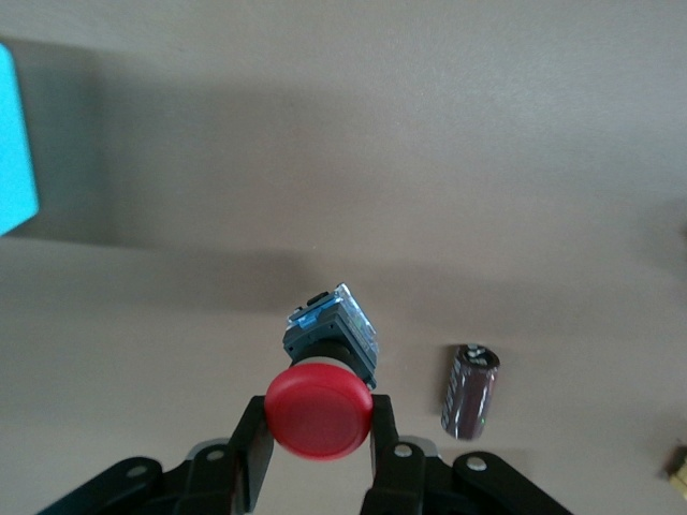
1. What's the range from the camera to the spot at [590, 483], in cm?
34.3 cm
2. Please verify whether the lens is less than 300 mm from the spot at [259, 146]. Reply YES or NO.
YES
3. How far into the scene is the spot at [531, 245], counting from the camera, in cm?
26.1 cm
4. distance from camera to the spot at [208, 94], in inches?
8.8 in
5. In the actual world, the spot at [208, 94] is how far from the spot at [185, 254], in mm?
97 mm
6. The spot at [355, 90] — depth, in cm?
22.5 cm
